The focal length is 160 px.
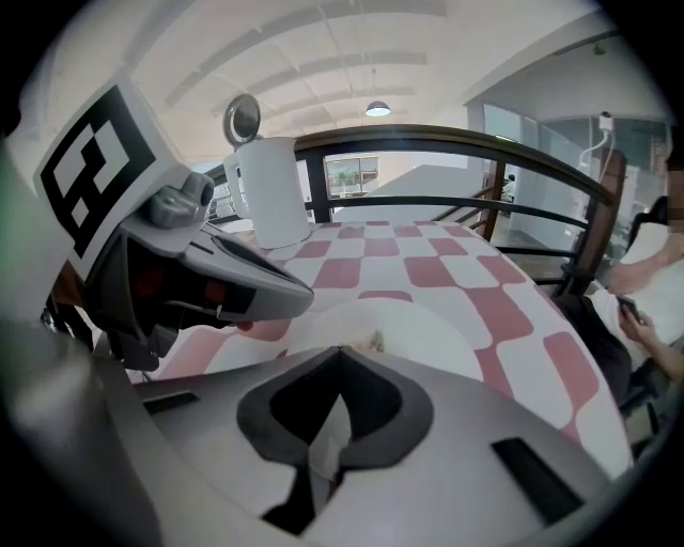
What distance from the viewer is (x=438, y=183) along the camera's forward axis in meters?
1.629

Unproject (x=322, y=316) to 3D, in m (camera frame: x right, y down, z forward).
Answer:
(-0.019, 0.049, 0.157)

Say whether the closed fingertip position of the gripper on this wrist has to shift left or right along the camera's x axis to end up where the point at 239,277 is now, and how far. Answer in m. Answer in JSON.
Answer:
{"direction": "left", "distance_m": 0.051}

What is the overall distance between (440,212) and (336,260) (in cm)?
206.6

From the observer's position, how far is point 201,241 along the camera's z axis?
79 millimetres

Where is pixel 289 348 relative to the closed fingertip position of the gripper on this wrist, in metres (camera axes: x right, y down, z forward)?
(-0.042, 0.023, 0.032)

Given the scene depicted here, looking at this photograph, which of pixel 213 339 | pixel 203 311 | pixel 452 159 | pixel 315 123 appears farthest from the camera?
pixel 315 123

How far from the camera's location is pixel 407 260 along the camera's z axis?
255 mm

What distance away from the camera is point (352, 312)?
6.25 inches

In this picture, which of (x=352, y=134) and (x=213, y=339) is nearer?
(x=213, y=339)

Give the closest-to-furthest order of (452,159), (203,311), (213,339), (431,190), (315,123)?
(203,311) → (213,339) → (431,190) → (452,159) → (315,123)

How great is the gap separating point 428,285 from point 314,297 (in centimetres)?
14.9

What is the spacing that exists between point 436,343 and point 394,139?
1.760 ft

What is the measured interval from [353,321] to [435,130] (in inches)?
22.44

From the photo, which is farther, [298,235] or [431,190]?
[431,190]

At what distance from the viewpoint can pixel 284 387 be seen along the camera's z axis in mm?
61

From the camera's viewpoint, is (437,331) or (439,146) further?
(439,146)

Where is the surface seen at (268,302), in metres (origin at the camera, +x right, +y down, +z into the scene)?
(-0.049, 0.023, 0.101)

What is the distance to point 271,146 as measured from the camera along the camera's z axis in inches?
10.34

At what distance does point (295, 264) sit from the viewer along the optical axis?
28.4 cm

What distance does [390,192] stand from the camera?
1823mm

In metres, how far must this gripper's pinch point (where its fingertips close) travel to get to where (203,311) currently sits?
0.086

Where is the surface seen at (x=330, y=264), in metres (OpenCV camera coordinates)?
(-0.018, -0.007, 0.270)

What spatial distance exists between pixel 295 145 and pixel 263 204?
0.982 ft

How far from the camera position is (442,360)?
0.348 feet

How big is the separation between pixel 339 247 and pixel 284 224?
0.454 feet

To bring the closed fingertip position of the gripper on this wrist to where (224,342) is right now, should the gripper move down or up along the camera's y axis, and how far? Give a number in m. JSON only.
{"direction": "down", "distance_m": 0.030}
